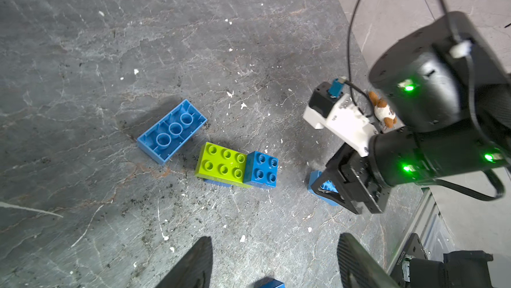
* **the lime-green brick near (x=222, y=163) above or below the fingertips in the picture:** above
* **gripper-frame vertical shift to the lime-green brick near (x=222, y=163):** 2.6 centimeters down
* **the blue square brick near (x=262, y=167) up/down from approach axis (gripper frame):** 3.3 centimeters down
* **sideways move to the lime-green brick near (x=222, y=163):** 5.6 centimeters left
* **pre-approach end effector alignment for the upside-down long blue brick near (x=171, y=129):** 10.9 centimeters left, then 0.4 centimeters up
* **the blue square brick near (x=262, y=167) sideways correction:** 1.3 centimeters left
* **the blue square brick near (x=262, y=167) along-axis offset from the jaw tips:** 11.1 centimeters
